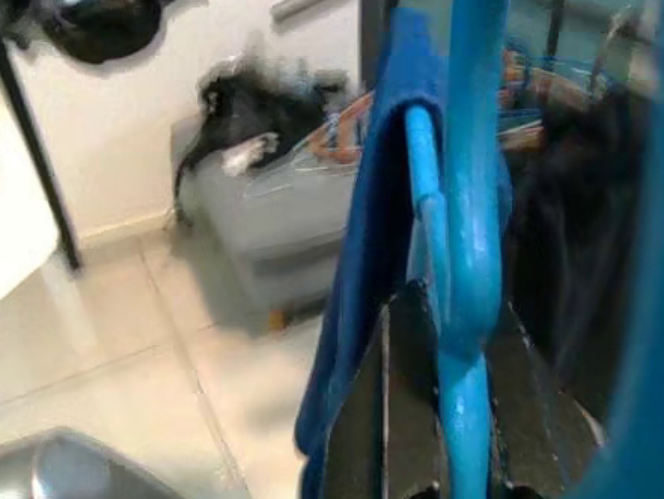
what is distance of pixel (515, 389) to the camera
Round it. Approximately 7 cm
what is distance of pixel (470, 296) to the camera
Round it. Approximately 7 cm
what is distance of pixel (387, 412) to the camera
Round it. Approximately 7 cm
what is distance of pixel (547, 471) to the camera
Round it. Approximately 7 cm
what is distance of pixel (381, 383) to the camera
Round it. Approximately 7 cm
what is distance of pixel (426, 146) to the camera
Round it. Approximately 11 cm
